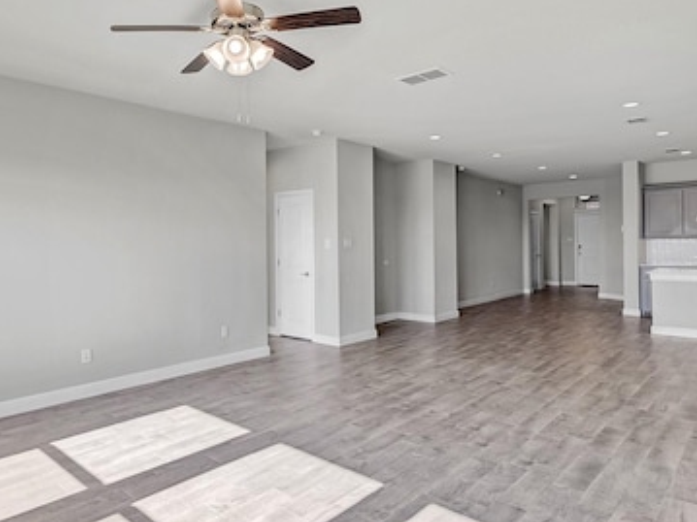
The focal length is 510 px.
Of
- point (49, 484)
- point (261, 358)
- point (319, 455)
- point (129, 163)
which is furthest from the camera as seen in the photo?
point (261, 358)

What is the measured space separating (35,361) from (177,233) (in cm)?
180

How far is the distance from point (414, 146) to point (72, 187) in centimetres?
483

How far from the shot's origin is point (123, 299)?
4.68 meters

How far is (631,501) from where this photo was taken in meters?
3.02

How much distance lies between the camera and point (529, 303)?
1150 centimetres

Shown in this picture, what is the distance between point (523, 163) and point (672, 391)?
523 cm

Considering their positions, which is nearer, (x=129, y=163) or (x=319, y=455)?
(x=319, y=455)

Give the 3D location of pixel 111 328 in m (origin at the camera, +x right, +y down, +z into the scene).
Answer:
(-2.26, 0.64, 4.59)

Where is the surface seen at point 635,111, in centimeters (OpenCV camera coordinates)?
(298, -161, 588)

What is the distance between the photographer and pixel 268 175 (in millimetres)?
7545

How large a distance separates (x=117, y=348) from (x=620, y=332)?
7088 mm

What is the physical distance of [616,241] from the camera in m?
11.6

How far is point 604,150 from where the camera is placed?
27.3 ft

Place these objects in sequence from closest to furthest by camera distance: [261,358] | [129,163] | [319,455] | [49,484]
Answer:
1. [49,484]
2. [319,455]
3. [129,163]
4. [261,358]

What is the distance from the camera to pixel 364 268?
7390 mm

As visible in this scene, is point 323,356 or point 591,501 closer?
point 591,501

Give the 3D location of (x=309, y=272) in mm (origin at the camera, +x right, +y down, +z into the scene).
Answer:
(-598, 151, 7115)

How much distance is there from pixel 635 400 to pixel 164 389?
4.20 m

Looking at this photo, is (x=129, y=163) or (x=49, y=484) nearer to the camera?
(x=49, y=484)

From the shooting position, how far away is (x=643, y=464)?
11.5 feet

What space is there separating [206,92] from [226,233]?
5.74ft

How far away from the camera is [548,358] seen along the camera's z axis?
6.46 metres
